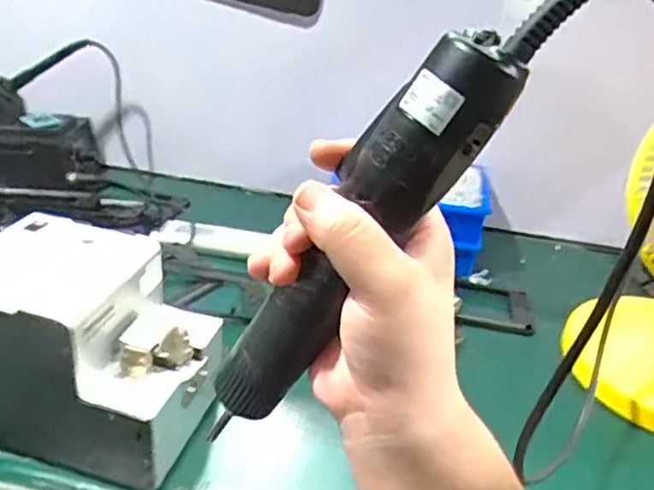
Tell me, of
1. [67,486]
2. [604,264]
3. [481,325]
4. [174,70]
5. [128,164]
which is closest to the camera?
[67,486]

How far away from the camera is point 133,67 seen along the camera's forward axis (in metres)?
1.106

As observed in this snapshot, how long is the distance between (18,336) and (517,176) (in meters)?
0.592

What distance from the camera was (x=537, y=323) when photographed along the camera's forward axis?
27.63 inches

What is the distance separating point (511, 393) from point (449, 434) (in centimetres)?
42.5

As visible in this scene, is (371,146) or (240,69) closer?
(371,146)

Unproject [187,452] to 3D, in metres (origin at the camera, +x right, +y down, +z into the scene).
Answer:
(-0.108, 0.160, 0.471)

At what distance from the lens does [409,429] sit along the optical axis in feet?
0.830

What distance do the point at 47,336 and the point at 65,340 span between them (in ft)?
0.040

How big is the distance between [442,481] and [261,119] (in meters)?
0.943

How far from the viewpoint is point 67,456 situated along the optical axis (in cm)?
46.3

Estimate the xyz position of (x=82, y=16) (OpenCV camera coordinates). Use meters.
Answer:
(-0.425, -0.396, 1.064)

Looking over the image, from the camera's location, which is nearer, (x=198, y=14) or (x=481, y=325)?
(x=481, y=325)

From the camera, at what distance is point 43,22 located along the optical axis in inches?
43.37

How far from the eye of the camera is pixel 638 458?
53.6 cm

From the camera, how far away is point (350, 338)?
0.248 metres

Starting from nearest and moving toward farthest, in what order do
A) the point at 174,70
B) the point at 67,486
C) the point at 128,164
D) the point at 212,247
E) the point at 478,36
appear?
1. the point at 478,36
2. the point at 67,486
3. the point at 212,247
4. the point at 128,164
5. the point at 174,70

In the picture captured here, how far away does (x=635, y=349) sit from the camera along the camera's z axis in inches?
24.23

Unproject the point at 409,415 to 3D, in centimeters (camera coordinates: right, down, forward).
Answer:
(3.4, 7.0, 25.1)

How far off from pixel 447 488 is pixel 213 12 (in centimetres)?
81.6

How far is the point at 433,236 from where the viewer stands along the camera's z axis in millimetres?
268

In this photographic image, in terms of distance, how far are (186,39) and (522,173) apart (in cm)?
58.1

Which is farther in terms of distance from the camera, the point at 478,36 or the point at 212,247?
the point at 212,247
